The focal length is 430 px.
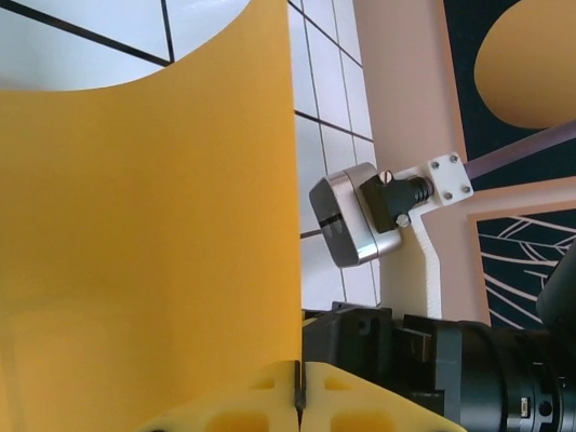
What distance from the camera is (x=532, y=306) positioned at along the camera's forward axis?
562 mm

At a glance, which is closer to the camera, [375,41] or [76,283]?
[76,283]

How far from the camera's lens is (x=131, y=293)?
0.168 meters

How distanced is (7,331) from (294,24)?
0.334 meters

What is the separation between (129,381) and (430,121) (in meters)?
0.553

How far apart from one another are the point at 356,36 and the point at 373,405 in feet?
1.872

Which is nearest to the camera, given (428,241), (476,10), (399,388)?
(399,388)

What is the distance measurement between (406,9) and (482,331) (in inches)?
22.27

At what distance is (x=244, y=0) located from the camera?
0.300 m

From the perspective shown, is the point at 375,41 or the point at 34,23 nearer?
the point at 34,23

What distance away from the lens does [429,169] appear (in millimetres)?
169

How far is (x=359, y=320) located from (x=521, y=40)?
565 mm

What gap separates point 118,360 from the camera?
163 millimetres

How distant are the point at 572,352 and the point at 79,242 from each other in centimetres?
19.4

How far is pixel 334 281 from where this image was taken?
381mm

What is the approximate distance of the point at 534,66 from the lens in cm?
55.9

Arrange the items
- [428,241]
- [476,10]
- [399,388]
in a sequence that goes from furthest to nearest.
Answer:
[476,10] > [428,241] > [399,388]

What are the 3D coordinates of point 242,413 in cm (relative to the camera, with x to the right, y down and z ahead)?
(-0.7, 3.2, 6.9)

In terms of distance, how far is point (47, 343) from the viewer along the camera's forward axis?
0.141 m

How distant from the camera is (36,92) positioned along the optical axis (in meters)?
0.150

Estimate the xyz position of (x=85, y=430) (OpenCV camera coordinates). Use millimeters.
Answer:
(-71, 76, 148)

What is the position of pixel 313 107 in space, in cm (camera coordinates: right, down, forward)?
(2.4, -9.9, 39.2)
